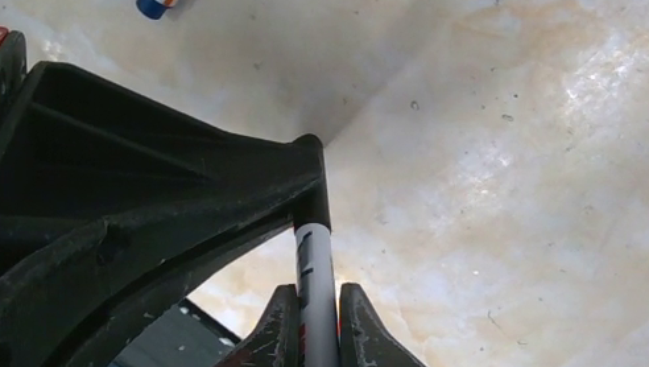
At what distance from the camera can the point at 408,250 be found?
0.680 ft

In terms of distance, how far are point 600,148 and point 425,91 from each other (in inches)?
2.20

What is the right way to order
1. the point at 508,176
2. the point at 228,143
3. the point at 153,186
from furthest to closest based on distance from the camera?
1. the point at 508,176
2. the point at 228,143
3. the point at 153,186

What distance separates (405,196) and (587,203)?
0.194 ft

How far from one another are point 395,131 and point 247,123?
51mm

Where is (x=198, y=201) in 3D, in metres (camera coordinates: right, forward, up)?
(-0.029, 0.131, -0.004)

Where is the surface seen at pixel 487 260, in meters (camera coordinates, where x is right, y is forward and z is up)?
(0.058, 0.200, -0.028)

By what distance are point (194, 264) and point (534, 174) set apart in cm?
10.9

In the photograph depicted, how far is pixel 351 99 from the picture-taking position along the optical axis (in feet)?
0.61

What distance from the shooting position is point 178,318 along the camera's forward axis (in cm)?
25.4

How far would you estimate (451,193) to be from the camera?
192 millimetres

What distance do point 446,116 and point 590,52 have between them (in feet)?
0.15

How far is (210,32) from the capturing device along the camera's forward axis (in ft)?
0.61

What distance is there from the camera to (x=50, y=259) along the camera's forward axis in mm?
93

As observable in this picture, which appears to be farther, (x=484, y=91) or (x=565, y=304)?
(x=565, y=304)

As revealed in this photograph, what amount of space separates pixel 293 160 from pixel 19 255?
3.28 inches

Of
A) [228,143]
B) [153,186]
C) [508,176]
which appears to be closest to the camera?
[153,186]

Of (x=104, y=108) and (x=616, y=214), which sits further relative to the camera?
(x=616, y=214)

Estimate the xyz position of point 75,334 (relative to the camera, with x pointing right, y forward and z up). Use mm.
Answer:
(-50, 114, -30)

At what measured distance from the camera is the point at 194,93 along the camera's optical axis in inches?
7.86

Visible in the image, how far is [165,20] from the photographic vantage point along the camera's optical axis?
0.622ft

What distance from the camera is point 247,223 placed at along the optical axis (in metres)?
0.15
